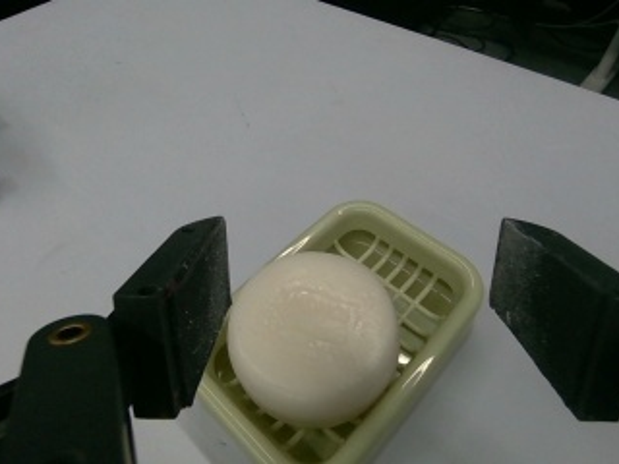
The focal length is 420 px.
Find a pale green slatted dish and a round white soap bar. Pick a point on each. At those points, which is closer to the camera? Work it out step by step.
Pale green slatted dish: at (430, 279), depth ~ 20.5 cm
Round white soap bar: at (314, 323), depth ~ 15.4 cm
Compare the depths: 15.4 < 20.5
Answer: round white soap bar
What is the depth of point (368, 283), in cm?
16.3
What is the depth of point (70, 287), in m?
0.23
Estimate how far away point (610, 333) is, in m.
0.07
